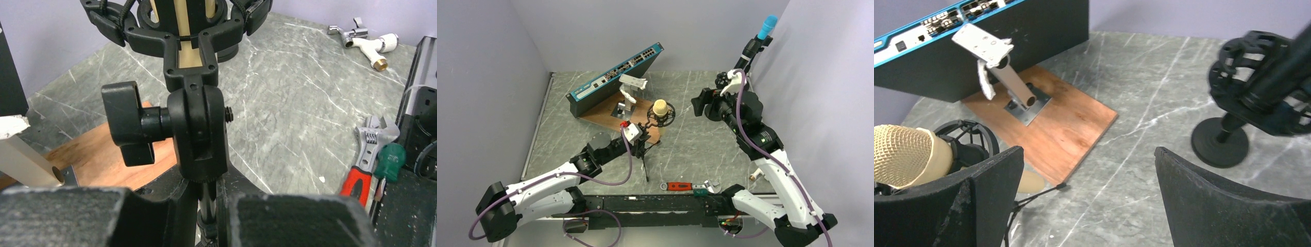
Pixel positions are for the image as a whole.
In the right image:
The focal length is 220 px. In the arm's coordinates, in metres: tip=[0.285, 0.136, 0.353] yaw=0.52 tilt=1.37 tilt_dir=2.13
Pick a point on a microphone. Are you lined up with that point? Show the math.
Microphone: pixel (900, 154)
Where the gripper would land if lowered vertically: (1130, 211)
Offset right in the picture ≈ -0.137 m
Offset up in the picture ≈ 0.001 m
Picture right, in the arm's axes = (cos(yaw), sin(yaw)) = (cos(0.52), sin(0.52)) = (0.868, 0.497)
Picture up, in the arm's axes = (-sin(yaw), cos(yaw)) = (-0.497, 0.868)
Move = offset right * picture right + offset up * picture up = -0.137 * (0.868, 0.497) + 0.001 * (-0.497, 0.868) = (-0.119, -0.067) m
Goal = tip + move = (0.285, 0.136) + (-0.119, -0.067) = (0.166, 0.069) m
Length of the move = sqrt((-0.119)^2 + (-0.067)^2) = 0.137 m
Lined up (within 0.02 m)? 0.137 >= 0.02, so no
